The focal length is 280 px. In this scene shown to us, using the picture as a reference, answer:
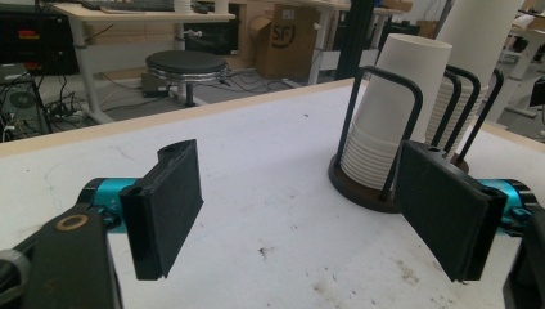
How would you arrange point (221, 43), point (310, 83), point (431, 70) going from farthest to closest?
point (221, 43), point (310, 83), point (431, 70)

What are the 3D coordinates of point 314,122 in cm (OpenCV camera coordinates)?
(6.6, -5.0, 44.3)

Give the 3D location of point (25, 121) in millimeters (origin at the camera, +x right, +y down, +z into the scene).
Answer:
(-1124, -149, 1256)

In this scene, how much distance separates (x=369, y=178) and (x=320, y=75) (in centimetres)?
224.2

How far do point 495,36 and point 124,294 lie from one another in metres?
0.387

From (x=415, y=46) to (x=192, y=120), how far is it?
29.5 centimetres

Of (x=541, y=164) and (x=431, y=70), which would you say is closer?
(x=431, y=70)

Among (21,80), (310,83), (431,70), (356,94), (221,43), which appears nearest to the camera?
(431,70)

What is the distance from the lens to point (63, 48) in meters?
1.883

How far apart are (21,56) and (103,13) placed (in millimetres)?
1326

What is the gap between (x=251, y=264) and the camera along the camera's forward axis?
0.213 meters

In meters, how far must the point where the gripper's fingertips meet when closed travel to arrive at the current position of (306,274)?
0.128

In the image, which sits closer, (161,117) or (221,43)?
(161,117)

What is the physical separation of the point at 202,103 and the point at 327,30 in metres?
1.137

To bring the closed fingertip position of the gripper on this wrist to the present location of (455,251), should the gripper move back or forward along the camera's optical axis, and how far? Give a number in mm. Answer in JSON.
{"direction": "back", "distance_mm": 40}

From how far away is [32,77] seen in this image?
1253mm

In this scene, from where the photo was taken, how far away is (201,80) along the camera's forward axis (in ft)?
3.410

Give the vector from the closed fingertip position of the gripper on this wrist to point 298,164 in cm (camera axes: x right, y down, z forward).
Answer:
(2.2, 0.4, 22.5)

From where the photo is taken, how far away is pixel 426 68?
0.770ft

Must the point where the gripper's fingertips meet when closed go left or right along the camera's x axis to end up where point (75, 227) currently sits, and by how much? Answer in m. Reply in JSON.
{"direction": "left", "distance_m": 0.051}

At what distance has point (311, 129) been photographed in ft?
1.382

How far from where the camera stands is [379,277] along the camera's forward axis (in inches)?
8.46

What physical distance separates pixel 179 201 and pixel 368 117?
0.740ft

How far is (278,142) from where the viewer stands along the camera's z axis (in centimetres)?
37.7

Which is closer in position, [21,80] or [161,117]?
[161,117]

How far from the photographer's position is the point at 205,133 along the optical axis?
14.79 inches

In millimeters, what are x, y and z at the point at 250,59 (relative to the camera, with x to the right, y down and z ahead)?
(-230, -959, 2831)
